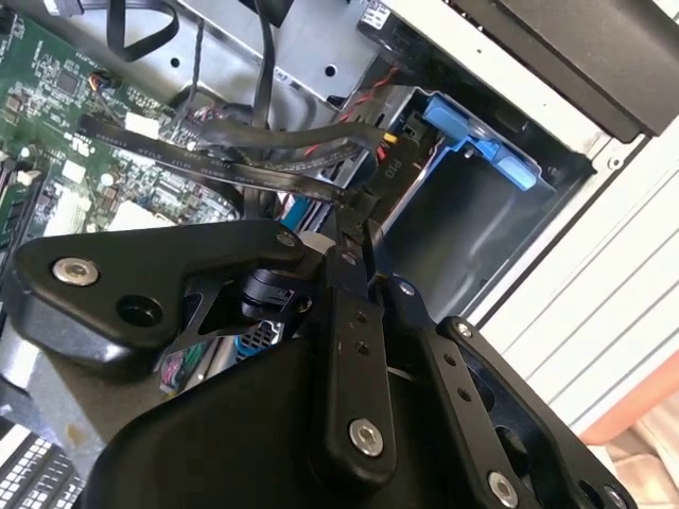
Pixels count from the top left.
range to the point at (121, 101)	0.269 m.
the point at (633, 123) compared to the point at (149, 183), nearer	The point at (633, 123).
farther item, the point at (59, 150) vs the point at (490, 178)	The point at (59, 150).
the point at (582, 346) depth value	0.379 m.
